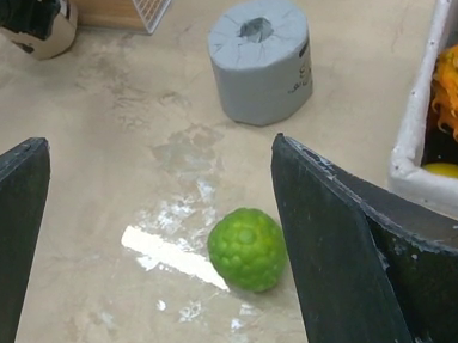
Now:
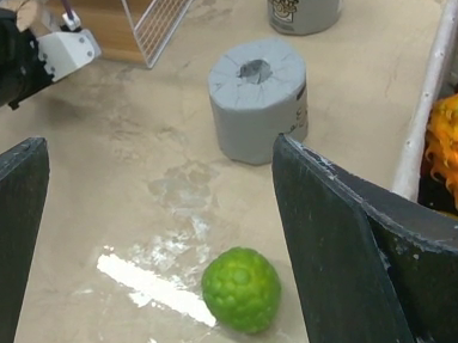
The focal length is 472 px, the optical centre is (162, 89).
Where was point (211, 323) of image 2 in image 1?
[218, 283]
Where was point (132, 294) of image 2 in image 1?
[139, 258]
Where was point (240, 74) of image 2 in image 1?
[241, 34]
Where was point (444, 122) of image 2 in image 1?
[451, 70]
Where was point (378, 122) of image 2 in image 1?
[384, 77]
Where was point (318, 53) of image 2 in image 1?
[322, 10]
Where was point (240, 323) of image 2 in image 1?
[247, 282]
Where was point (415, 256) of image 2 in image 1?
on the gripper
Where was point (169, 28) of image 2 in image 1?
out of view
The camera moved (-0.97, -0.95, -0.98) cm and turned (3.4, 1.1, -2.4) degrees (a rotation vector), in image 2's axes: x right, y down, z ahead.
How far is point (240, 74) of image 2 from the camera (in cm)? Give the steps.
Same point in image 1: (241, 34)
Lens distortion: small
Corrected for the turn = (241, 34) rotated by (-3.4, -1.1, 2.4) degrees = (233, 65)
Disparity in y = 65 - 74 = -9 px, too small to triangulate
Estimated depth ≈ 52.6 cm
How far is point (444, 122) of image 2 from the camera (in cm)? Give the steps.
Same point in image 1: (451, 70)
Lens distortion: small
Corrected for the turn = (451, 70) rotated by (-3.4, -1.1, 2.4) degrees = (439, 110)
Disparity in y = 110 - 122 = -12 px
Pixels from centre = 110 - 89 = 21 px
Depth = (focal length * move down - pixels from centre * move ahead) / disparity = (472 * (-0.95) - 21 * (-0.98)) / (-12) = (-448.4 - (-20.58)) / (-12) = -427.82 / (-12) = 35.7 cm
